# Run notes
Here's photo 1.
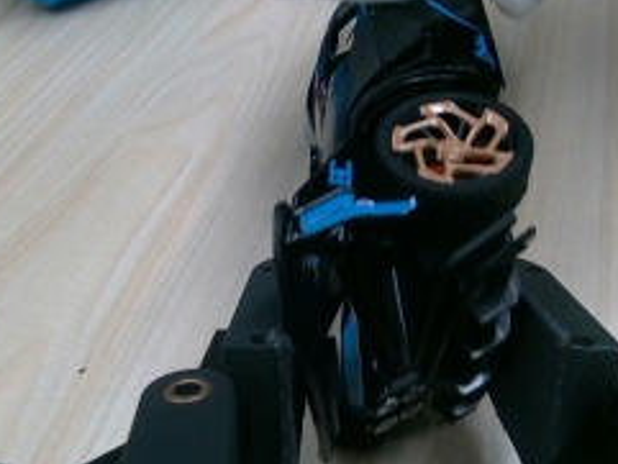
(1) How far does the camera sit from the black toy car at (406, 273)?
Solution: 69 mm
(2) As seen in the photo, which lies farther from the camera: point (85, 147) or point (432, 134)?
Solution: point (85, 147)
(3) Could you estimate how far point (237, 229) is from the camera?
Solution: 159 mm
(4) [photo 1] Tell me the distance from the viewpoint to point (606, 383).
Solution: 67 mm
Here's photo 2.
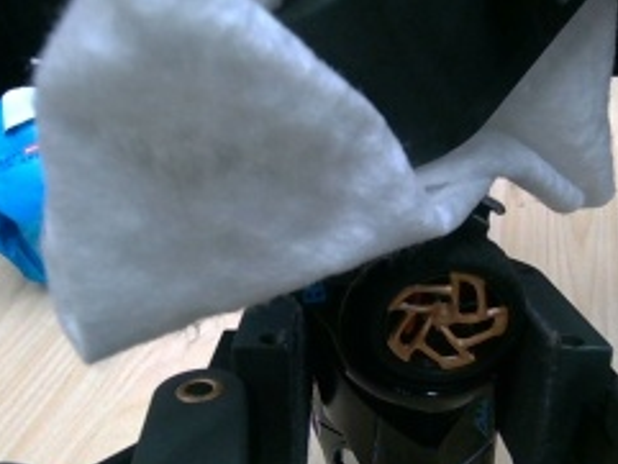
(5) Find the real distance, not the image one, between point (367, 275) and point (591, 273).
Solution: 211 mm
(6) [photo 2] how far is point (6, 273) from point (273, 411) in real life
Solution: 310 mm
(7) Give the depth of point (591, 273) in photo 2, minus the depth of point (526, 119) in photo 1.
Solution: 74 mm
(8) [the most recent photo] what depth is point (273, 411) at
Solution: 73 mm
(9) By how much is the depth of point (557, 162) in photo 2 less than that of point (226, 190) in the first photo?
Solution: 96 mm
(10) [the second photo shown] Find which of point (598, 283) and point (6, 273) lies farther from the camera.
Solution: point (6, 273)
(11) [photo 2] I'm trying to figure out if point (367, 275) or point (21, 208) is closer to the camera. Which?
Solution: point (367, 275)
